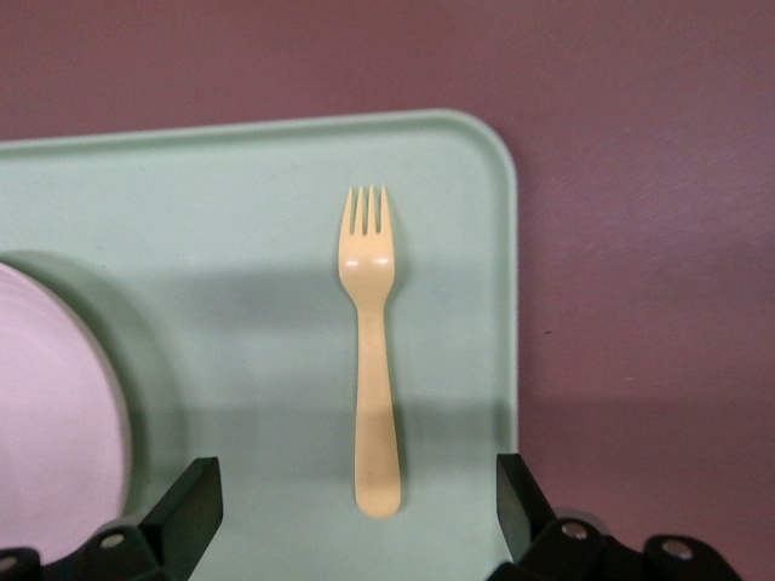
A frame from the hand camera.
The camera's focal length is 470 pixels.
> aligned with the small pale yellow plastic fork at x=372, y=352 within 10 millimetres? Return a boolean.
False
> Would moving the gripper 40 millimetres in its pointing direction leave it still before the small pale yellow plastic fork at x=372, y=352? Return a boolean.
True
